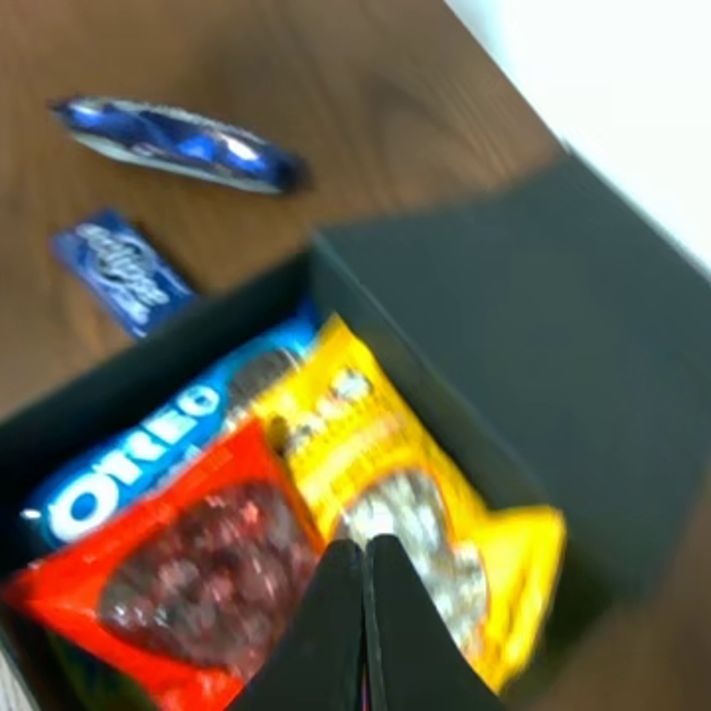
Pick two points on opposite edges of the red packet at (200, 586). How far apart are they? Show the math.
Real size ≈ 8.0 cm
Edge pixels: (97, 655), (307, 517)
Size in pixels = sqrt((307 - 97)^2 + (655 - 517)^2) = 251 px
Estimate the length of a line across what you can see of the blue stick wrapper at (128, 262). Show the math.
Real size ≈ 3.7 cm
Edge pixels: (95, 293), (148, 245)
Size in pixels = sqrt((148 - 95)^2 + (293 - 245)^2) = 72 px
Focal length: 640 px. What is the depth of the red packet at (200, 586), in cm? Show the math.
Distance from the camera = focal length * real size / size in pixels = 640 * 8.0 / 251 = 20.4 cm
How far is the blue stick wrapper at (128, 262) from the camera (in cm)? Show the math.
Distance from the camera = focal length * real size / size in pixels = 640 * 3.7 / 72 = 32.9 cm
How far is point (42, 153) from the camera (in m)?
0.384
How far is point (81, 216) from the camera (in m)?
0.368
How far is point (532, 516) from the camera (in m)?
0.244
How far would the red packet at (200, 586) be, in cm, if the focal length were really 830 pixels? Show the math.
Distance from the camera = focal length * real size / size in pixels = 830 * 8.0 / 251 = 26.5 cm
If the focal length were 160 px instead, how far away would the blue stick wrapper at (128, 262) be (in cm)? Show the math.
Distance from the camera = focal length * real size / size in pixels = 160 * 3.7 / 72 = 8.2 cm
